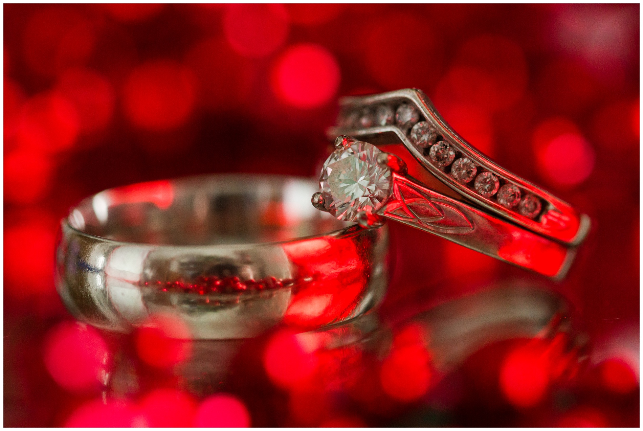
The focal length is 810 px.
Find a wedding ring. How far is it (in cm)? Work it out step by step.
Location: (217, 257)
Edges: (58, 252), (387, 262)
Apparent size = √((387 - 58)² + (262 - 252)²) = 329 px
True size ≈ 2.1 cm
Distance = focal length × true size / apparent size = 810 × 2.1 / 329 = 5.2 cm
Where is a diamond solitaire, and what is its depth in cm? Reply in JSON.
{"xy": [355, 180], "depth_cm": 5.4}
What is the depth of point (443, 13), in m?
0.078
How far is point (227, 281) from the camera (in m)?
0.050
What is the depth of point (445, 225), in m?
0.054
